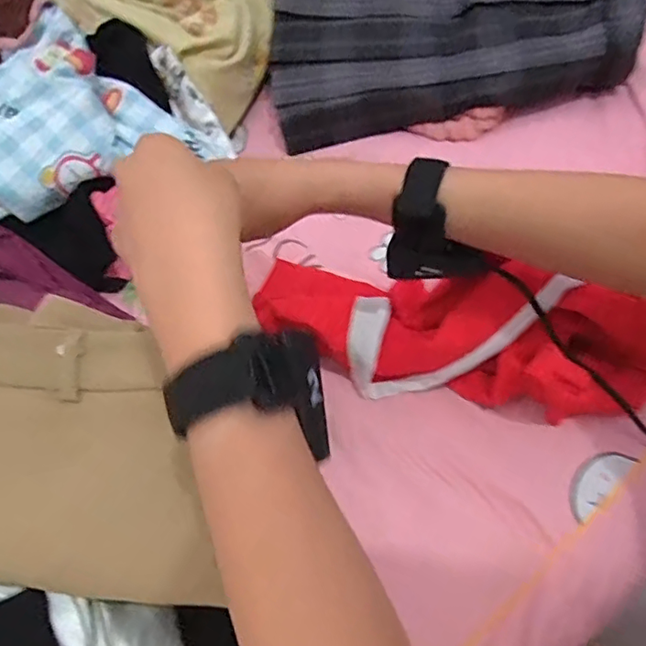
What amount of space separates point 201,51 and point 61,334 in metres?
0.420

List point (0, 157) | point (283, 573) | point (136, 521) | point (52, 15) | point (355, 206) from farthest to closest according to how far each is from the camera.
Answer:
1. point (52, 15)
2. point (0, 157)
3. point (355, 206)
4. point (136, 521)
5. point (283, 573)

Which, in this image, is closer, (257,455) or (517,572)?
(257,455)

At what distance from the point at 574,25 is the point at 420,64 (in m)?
0.167

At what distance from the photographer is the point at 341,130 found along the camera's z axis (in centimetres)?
66.3

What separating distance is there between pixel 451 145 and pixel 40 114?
1.387 feet

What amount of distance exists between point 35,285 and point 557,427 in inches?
19.77

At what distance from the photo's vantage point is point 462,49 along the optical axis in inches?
24.31

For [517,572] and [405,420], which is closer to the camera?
[517,572]

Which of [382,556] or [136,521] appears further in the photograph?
[382,556]

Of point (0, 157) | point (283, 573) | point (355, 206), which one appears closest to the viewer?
point (283, 573)

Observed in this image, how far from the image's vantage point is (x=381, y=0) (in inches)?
25.80

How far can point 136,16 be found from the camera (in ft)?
2.072

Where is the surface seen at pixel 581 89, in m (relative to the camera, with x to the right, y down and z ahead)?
(0.295, -0.264, 0.625)

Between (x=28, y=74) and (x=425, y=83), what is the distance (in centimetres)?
41.7

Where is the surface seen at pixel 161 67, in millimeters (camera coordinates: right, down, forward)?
(-171, -273, 624)

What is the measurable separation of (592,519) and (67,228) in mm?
558

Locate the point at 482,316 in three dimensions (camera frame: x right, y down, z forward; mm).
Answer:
(129, -4, 435)

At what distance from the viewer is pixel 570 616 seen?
38.1 cm

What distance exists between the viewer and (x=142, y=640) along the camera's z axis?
0.343 m

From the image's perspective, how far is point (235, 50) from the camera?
0.656 meters

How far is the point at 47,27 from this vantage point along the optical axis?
61.1 centimetres

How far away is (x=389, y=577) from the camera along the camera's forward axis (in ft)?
1.323
